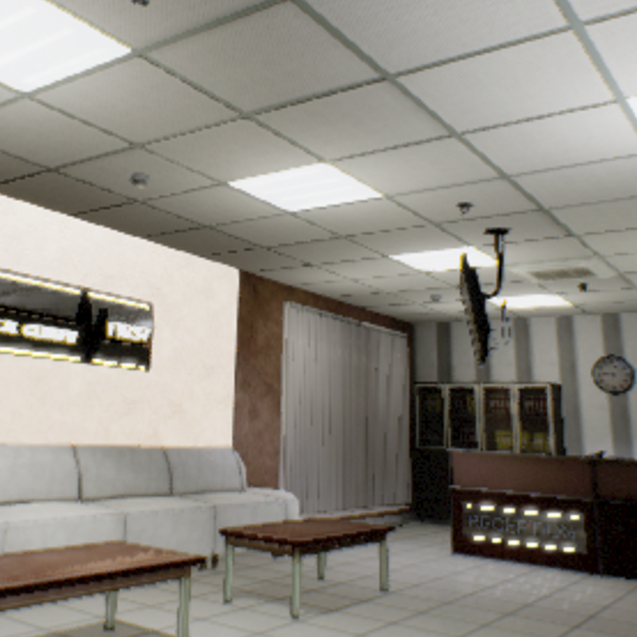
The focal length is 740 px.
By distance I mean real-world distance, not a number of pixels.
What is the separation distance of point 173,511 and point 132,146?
347 centimetres

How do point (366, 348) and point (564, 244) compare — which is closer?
point (564, 244)

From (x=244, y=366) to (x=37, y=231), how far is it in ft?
11.4

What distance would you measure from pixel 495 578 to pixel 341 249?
3645 mm

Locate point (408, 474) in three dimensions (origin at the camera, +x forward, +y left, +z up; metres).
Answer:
(12.95, -1.39, -2.48)

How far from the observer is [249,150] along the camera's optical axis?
5262mm

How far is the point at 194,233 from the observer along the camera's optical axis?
25.1ft

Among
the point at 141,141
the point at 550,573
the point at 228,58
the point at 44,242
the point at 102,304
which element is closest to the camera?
the point at 228,58

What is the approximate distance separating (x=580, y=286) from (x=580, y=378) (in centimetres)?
270

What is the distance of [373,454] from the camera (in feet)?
39.3

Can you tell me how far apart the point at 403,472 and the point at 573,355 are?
129 inches

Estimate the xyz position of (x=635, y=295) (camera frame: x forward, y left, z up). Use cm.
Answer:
(1058, -419, 40)

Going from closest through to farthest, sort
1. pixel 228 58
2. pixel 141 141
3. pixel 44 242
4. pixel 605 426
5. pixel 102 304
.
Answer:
pixel 228 58 < pixel 141 141 < pixel 44 242 < pixel 102 304 < pixel 605 426

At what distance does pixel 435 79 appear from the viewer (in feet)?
13.7

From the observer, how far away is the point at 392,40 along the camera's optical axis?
12.2 feet

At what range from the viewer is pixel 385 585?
23.0 ft

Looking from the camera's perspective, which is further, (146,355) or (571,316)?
(571,316)

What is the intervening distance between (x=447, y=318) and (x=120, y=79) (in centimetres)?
961

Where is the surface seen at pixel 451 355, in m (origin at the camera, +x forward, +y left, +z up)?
(13.35, -2.22, -0.53)

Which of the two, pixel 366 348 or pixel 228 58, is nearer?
pixel 228 58

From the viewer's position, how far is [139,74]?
13.3ft

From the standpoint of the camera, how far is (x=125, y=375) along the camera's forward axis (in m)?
7.66

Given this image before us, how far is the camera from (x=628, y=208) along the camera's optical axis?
6.62m
